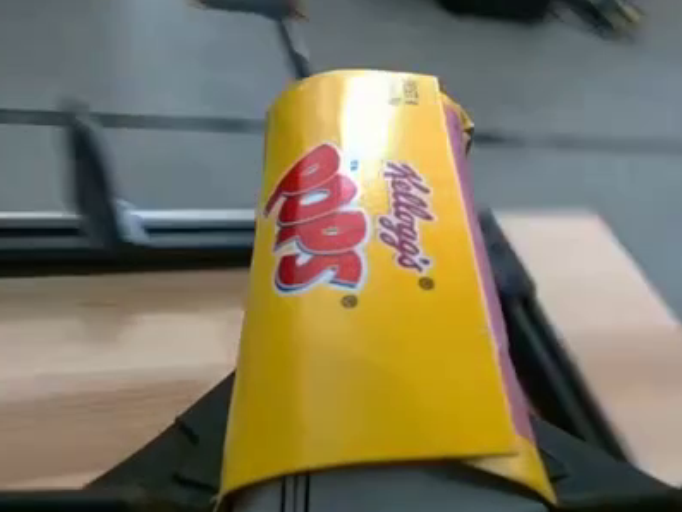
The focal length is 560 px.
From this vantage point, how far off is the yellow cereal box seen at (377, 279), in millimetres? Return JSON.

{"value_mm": 65}

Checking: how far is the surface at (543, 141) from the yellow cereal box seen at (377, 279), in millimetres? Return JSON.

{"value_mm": 2621}

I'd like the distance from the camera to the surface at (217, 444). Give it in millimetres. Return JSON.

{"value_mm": 65}

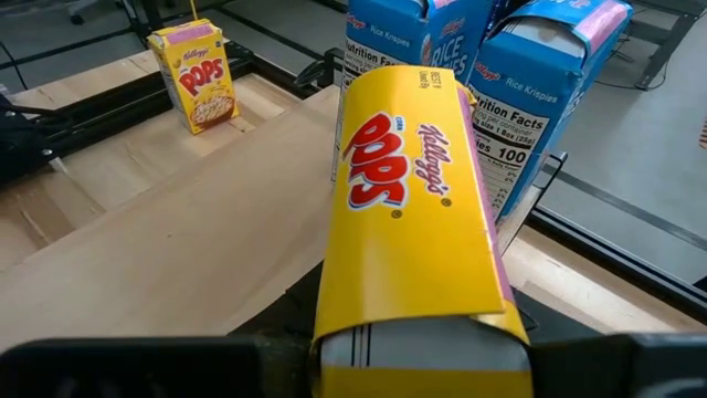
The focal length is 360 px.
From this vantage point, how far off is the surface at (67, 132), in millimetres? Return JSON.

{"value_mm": 451}

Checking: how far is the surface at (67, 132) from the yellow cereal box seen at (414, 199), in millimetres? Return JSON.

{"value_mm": 549}

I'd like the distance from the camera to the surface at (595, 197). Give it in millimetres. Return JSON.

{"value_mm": 1761}

